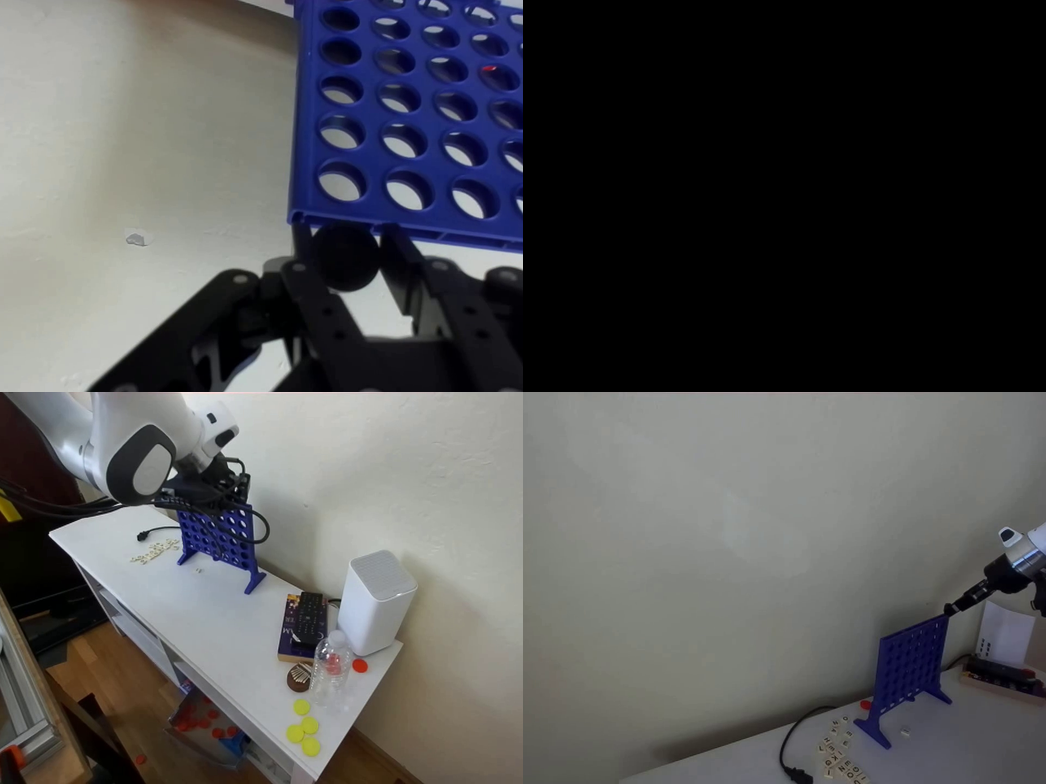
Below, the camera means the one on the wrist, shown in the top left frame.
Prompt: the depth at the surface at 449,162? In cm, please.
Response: 20.4

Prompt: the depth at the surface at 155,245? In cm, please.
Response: 28.5

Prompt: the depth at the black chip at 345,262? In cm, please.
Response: 16.8

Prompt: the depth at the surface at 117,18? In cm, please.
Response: 37.5

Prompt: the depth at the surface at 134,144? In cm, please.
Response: 31.8

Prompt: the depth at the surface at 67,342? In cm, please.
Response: 24.2

